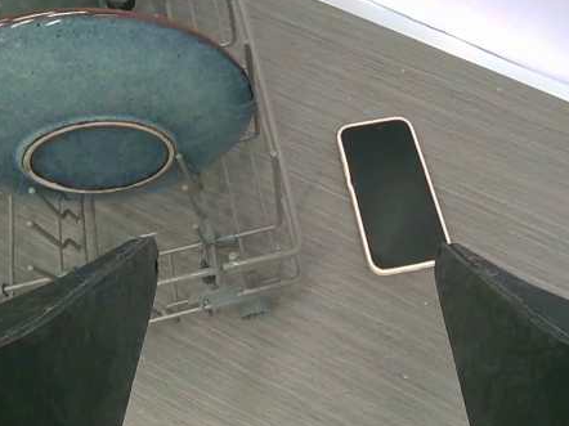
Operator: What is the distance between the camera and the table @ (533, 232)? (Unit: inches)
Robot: 17.9
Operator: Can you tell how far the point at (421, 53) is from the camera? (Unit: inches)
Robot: 20.9
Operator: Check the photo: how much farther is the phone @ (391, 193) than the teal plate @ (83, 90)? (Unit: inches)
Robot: 7.5
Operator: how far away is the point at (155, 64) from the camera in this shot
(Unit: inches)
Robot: 10.9
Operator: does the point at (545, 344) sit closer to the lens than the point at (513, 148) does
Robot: Yes.
